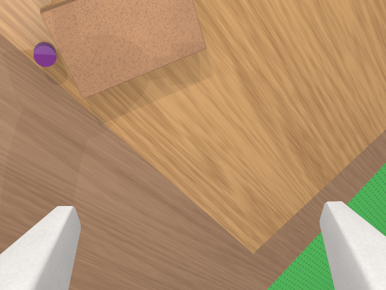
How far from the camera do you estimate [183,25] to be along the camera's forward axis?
0.998 ft

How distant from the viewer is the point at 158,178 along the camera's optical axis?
0.388 meters

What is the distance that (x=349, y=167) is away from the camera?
0.481 meters

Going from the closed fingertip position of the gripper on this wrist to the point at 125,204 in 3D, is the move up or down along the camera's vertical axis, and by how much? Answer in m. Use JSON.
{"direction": "down", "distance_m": 0.036}

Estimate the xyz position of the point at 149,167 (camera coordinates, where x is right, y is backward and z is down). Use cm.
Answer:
(-4.4, -37.9, 2.3)

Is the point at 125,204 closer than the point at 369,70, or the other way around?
the point at 125,204

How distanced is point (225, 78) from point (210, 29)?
0.049m

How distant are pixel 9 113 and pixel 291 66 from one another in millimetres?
267

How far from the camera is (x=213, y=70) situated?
35.8 centimetres

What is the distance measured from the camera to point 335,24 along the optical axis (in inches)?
15.08

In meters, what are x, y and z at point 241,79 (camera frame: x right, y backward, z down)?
(0.049, -0.373, -0.065)

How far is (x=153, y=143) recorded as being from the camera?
368 millimetres

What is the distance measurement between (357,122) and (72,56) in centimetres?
33.7

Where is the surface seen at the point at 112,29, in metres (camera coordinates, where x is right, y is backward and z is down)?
(-0.061, -0.287, -0.087)

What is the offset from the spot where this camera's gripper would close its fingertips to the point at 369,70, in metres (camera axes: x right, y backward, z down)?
(0.199, -0.287, -0.111)

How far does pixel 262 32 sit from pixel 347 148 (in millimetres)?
200

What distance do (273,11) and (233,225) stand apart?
0.245 m

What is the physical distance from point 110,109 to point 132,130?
3.0cm

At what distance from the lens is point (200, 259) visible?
17.94 inches

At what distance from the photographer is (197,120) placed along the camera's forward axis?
1.229 feet

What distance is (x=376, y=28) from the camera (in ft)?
1.324
